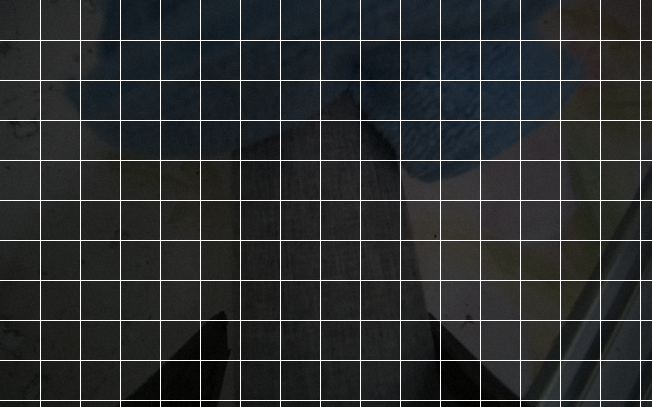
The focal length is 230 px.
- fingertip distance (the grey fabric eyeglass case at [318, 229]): 5.0 centimetres.
